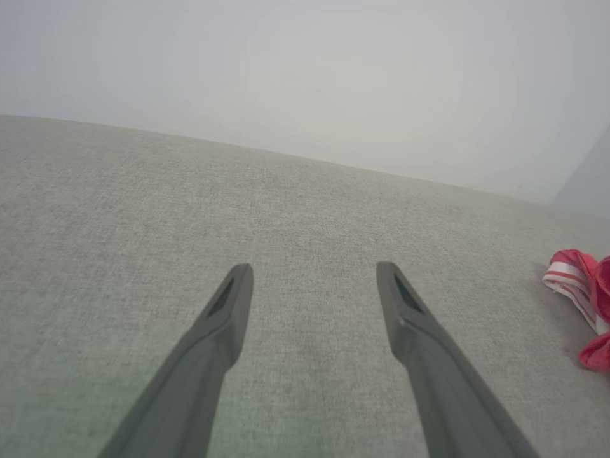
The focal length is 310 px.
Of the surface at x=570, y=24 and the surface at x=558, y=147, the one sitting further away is the surface at x=558, y=147.
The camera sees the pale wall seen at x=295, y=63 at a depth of 48.5 cm.
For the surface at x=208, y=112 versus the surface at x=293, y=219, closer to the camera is the surface at x=293, y=219.
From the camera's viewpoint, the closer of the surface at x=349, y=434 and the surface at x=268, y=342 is the surface at x=349, y=434.
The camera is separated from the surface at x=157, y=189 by 25.4 cm.
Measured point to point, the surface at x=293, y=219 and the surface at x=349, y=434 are 15.6 cm apart.
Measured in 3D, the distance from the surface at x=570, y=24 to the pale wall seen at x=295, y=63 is 44.7 cm.
